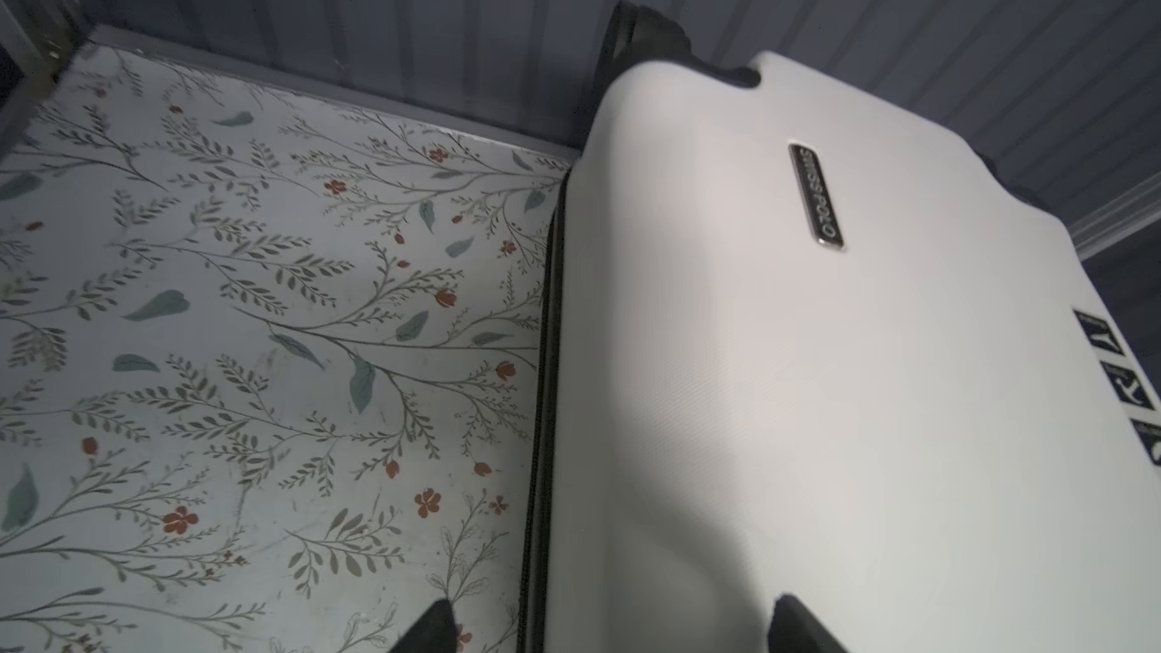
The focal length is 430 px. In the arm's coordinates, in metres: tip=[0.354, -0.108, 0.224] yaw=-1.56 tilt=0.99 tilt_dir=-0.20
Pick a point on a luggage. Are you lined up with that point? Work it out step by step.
Luggage: at (852, 416)
Going straight down, the gripper lands at: (506, 624)
Offset right in the picture ≈ 0.078 m
Offset up in the picture ≈ 0.051 m
Picture right, in the arm's axes = (cos(yaw), sin(yaw)) = (cos(-1.56), sin(-1.56)) = (0.011, -1.000)
Picture up, in the arm's axes = (-sin(yaw), cos(yaw)) = (1.000, 0.011)
Move = offset right · picture right + offset up · picture up = 0.078 · (0.011, -1.000) + 0.051 · (1.000, 0.011) = (0.052, -0.077) m
Goal = tip + move = (0.354, -0.108) + (0.052, -0.077) = (0.406, -0.185) m
Distance to move = √(0.052² + (-0.077)²) = 0.093 m
Lined up (within 0.02 m)? 0.093 ≥ 0.02, so no
